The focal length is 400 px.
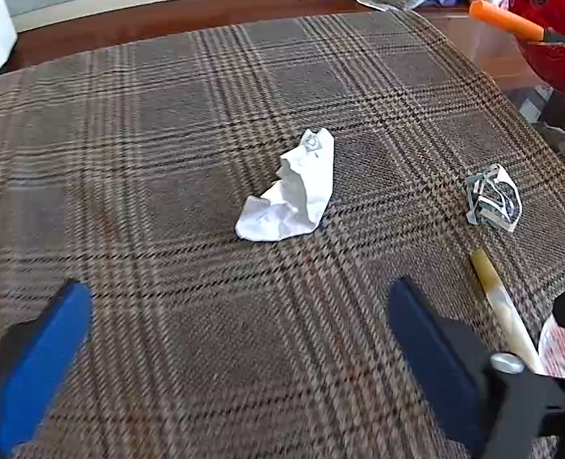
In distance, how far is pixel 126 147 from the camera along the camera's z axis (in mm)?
292

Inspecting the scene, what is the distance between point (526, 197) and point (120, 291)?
30.8 cm

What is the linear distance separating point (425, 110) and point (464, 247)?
0.141 metres

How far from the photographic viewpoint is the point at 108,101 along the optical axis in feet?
1.060

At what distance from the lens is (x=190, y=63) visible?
35.7 cm

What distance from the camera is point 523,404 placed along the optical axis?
6.3cm

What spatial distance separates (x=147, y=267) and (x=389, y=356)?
154 millimetres

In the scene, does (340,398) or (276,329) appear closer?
(340,398)

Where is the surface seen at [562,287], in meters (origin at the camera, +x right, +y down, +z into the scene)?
(0.205, 0.050, 0.239)

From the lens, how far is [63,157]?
284 mm

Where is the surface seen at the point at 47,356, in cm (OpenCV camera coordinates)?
(-5.3, 3.2, 7.8)

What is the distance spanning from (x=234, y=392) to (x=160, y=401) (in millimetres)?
40

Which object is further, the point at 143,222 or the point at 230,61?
the point at 230,61

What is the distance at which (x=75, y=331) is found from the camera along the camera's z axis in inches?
3.69

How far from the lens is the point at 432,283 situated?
0.794 feet

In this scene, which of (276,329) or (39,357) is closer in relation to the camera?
(39,357)

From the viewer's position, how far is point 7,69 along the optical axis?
997 millimetres

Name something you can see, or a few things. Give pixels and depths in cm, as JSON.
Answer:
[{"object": "paper", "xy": [288, 189], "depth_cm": 25.7}]
